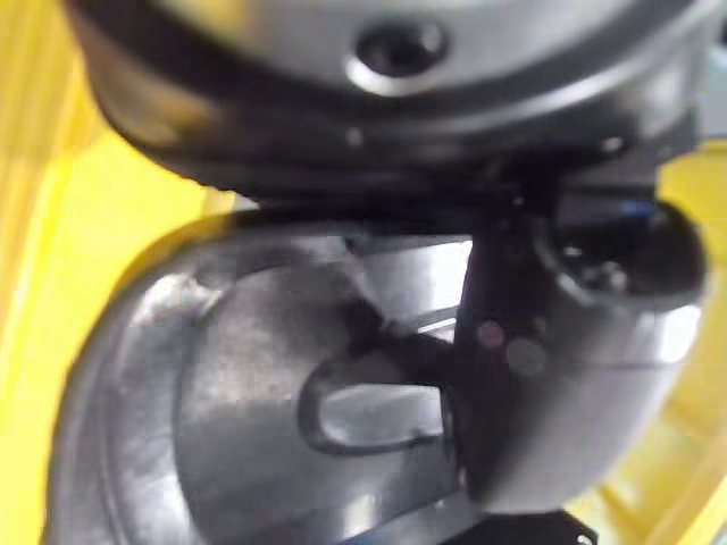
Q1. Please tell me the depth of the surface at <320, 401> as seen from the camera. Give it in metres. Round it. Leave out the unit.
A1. 0.09

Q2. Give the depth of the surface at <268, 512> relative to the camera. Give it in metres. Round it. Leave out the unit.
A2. 0.10

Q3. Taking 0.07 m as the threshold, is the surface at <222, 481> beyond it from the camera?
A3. Yes

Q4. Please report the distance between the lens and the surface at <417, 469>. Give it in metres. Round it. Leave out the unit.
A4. 0.12

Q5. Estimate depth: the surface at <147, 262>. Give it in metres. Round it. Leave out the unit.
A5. 0.06

